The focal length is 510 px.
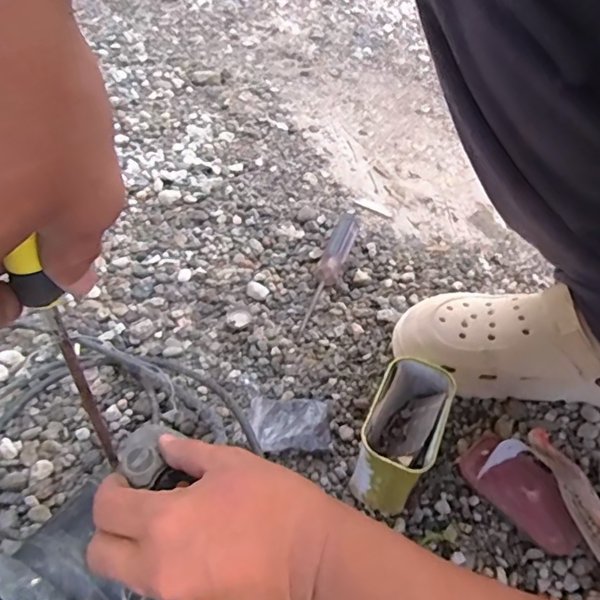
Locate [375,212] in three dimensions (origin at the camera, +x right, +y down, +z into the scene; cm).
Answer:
(10.3, -12.0, 70.2)

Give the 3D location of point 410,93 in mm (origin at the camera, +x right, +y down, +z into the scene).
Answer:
(209, -391, 969)

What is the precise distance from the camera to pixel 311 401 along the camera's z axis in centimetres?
46.7

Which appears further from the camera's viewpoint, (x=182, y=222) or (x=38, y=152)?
(x=182, y=222)

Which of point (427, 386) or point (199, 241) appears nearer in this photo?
point (427, 386)

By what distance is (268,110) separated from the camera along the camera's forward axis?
33.16 inches

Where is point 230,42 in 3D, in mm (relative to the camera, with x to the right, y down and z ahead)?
(-139, -514, 1022)

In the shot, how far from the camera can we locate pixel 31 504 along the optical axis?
395 millimetres

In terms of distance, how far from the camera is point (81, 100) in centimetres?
13.8

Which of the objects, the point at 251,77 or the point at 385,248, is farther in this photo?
the point at 251,77

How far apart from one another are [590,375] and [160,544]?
1.278 feet

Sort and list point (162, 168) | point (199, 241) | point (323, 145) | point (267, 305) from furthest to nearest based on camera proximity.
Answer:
1. point (323, 145)
2. point (162, 168)
3. point (199, 241)
4. point (267, 305)

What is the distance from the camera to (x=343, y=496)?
42.6cm

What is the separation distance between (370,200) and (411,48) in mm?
564

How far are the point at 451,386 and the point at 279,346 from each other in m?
0.181

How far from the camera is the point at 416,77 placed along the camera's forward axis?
3.339ft

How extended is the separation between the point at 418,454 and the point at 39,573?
0.256m

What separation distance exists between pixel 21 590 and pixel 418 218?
601 mm

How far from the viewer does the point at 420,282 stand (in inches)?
23.64

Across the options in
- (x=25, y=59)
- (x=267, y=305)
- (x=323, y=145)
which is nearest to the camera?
(x=25, y=59)

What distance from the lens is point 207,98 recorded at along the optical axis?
860mm

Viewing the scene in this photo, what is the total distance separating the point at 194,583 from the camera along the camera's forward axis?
9.43 inches

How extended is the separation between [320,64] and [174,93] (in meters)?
0.306
